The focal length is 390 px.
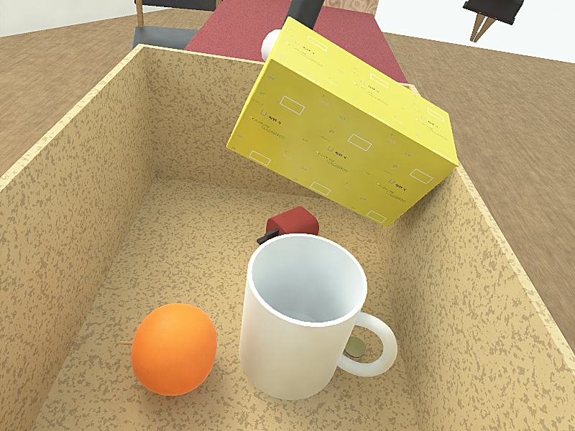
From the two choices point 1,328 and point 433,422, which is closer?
point 1,328

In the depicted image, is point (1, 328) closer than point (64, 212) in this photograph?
Yes

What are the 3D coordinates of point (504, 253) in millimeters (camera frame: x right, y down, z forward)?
(129, 22, 232)

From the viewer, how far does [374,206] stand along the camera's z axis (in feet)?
1.148

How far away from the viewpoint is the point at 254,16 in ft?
3.975

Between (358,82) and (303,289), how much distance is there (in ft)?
0.598

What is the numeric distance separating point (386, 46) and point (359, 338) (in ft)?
3.393

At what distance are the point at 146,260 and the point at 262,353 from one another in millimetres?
183

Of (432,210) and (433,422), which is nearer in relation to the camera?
(433,422)

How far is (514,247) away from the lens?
1757mm

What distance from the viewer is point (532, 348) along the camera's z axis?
200mm

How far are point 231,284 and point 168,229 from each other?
0.106 meters

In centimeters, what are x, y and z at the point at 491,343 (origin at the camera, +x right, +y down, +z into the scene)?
(12.2, 7.6, 23.3)

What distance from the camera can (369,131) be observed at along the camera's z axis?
294mm

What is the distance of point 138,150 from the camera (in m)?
0.432

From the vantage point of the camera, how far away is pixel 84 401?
0.962 ft

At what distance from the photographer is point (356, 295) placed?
11.73 inches
